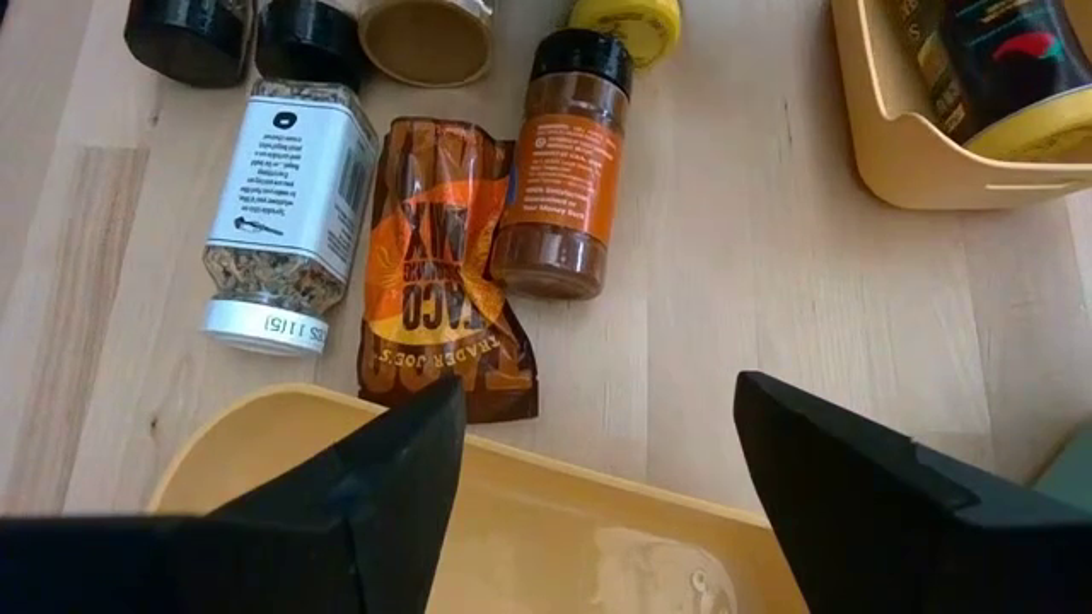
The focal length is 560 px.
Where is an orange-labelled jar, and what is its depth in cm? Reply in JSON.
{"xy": [562, 169], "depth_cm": 21.1}
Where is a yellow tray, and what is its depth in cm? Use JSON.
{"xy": [512, 476], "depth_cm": 21.9}
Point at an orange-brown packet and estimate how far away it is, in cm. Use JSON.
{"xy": [441, 273], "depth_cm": 21.9}
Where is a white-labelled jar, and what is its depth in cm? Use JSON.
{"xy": [282, 205], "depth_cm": 20.7}
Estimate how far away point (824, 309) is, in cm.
24.0
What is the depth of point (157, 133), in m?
0.263
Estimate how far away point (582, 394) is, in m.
0.232
